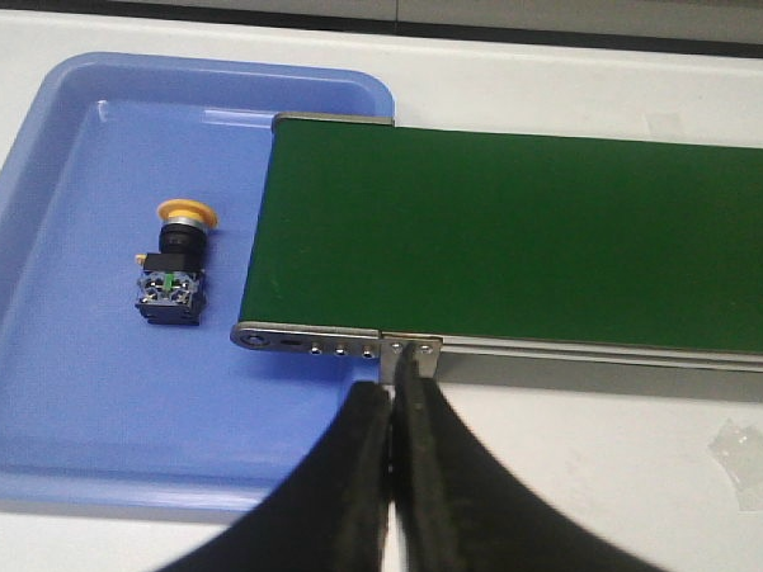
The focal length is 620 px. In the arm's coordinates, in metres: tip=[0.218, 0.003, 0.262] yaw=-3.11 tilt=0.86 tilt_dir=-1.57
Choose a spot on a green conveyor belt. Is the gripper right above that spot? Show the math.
Green conveyor belt: pixel (519, 234)
Going straight down, the gripper lands at: (359, 567)
Gap right in the picture ≈ 0.087 m
Gap up in the picture ≈ 0.176 m
Picture right, in the arm's axes = (cos(yaw), sin(yaw)) = (cos(-3.11), sin(-3.11)) = (-1.000, -0.032)
Picture up, in the arm's axes = (-sin(yaw), cos(yaw)) = (0.032, -1.000)
Move = gap right × picture right + gap up × picture up = 0.087 × (-1.000, -0.032) + 0.176 × (0.032, -1.000) = (-0.081, -0.179) m
New position = tip + move = (0.218, 0.003) + (-0.081, -0.179) = (0.137, -0.176) m
Distance to move = √((-0.081)² + (-0.179)²) = 0.196 m
Lined up (within 0.02 m)? 0.196 ≥ 0.02, so no
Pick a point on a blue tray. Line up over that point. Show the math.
Blue tray: pixel (62, 406)
Going straight down, the gripper lands at: (359, 567)
Gap right in the picture ≈ -0.177 m
Gap up in the picture ≈ 0.084 m
Picture right, in the arm's axes = (cos(yaw), sin(yaw)) = (cos(-3.11), sin(-3.11)) = (-1.000, -0.032)
Picture up, in the arm's axes = (-sin(yaw), cos(yaw)) = (0.032, -1.000)
Move = gap right × picture right + gap up × picture up = -0.177 × (-1.000, -0.032) + 0.084 × (0.032, -1.000) = (0.180, -0.078) m
New position = tip + move = (0.218, 0.003) + (0.180, -0.078) = (0.398, -0.075) m
Distance to move = √(0.180² + (-0.078)²) = 0.196 m
Lined up before the move (within 0.02 m)? 0.196 ≥ 0.02, so no
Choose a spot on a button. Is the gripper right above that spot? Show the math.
Button: pixel (174, 260)
Going straight down, the gripper lands at: (359, 567)
Gap right in the picture ≈ -0.123 m
Gap up in the picture ≈ 0.169 m
Picture right, in the arm's axes = (cos(yaw), sin(yaw)) = (cos(-3.11), sin(-3.11)) = (-1.000, -0.032)
Picture up, in the arm's axes = (-sin(yaw), cos(yaw)) = (0.032, -1.000)
Move = gap right × picture right + gap up × picture up = -0.123 × (-1.000, -0.032) + 0.169 × (0.032, -1.000) = (0.128, -0.165) m
New position = tip + move = (0.218, 0.003) + (0.128, -0.165) = (0.346, -0.162) m
Distance to move = √(0.128² + (-0.165)²) = 0.209 m
Lined up (within 0.02 m)? 0.209 ≥ 0.02, so no
